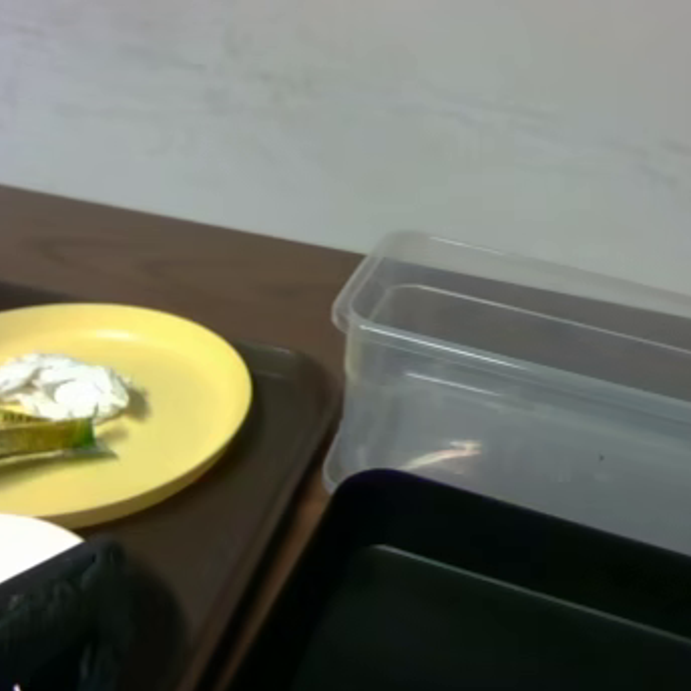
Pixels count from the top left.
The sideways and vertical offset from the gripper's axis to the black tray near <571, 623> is 5.7 cm right and 16.2 cm down.
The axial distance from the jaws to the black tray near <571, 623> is 14.8 cm.
